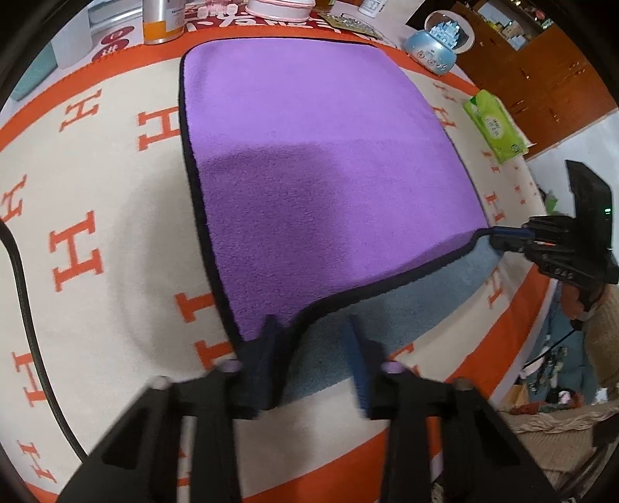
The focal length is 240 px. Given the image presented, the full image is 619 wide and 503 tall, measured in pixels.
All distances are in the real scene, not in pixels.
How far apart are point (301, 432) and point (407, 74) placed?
454 mm

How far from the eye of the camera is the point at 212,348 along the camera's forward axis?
117 millimetres

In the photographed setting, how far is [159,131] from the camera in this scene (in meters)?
0.13

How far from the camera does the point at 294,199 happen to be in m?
0.15

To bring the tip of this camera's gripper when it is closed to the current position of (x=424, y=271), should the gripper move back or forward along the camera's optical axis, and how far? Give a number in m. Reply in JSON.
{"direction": "forward", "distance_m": 0.036}

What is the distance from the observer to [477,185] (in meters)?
0.24

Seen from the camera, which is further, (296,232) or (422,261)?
(422,261)

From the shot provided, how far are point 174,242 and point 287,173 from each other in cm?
8.3

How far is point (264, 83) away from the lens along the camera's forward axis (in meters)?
0.16

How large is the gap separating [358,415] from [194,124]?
0.23 metres

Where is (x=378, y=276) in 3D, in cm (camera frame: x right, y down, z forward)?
(4.7, 1.0, 15.3)

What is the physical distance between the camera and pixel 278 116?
156 mm

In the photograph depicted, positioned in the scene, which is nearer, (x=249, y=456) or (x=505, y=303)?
(x=249, y=456)

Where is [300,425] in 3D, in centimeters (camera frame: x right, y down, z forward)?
(-0.5, 10.1, 12.2)

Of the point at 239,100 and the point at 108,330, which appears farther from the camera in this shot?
the point at 239,100

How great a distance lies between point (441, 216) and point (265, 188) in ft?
0.51

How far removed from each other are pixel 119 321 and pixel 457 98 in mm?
567

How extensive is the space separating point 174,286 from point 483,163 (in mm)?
412

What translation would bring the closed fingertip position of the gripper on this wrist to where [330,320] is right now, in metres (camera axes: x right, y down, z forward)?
(0.013, -0.001, 0.005)

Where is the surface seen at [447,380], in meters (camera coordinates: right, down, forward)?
(0.122, 0.103, 0.164)

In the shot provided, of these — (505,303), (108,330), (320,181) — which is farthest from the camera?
(505,303)

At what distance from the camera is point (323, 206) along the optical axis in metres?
0.15

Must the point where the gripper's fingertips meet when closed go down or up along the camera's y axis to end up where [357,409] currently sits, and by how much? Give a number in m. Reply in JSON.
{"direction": "down", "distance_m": 0.063}

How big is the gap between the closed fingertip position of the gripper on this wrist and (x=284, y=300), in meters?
0.02

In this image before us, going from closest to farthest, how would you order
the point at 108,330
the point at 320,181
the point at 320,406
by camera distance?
1. the point at 108,330
2. the point at 320,406
3. the point at 320,181

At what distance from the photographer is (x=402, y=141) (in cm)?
19.7

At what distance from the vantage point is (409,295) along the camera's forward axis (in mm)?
157
